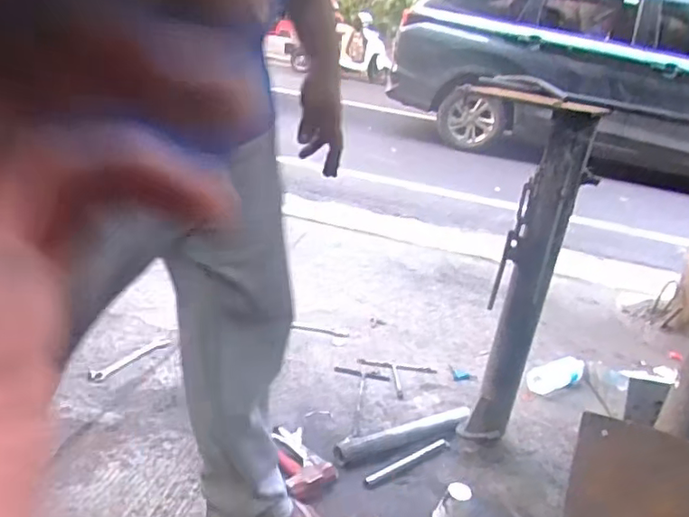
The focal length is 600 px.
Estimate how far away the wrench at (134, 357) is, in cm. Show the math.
Opposite edges: (87, 379), (173, 339)
Physical size across the view ≈ 26.3 cm
Apparent size = sqrt((173 - 87)^2 + (379 - 339)^2) = 95 px
Distance from the camera = focal length * physical size / apparent size = 600 * 26.3 / 95 = 166.1 cm
